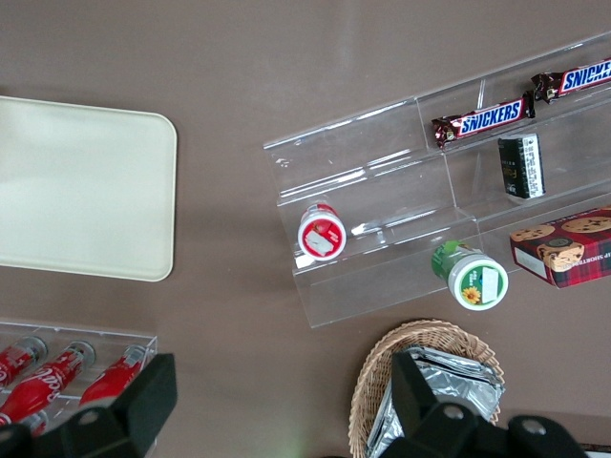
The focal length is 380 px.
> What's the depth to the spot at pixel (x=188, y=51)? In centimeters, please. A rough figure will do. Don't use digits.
Fifty-three centimetres.
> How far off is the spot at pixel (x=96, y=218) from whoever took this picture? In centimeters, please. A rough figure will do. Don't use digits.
Fifty-eight centimetres.
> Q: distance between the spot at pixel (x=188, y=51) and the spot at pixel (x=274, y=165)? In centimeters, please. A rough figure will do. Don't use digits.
Nineteen centimetres.
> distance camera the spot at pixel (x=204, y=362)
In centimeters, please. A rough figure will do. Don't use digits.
Sixty-three centimetres.
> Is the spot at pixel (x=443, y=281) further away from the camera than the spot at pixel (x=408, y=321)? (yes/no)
No.
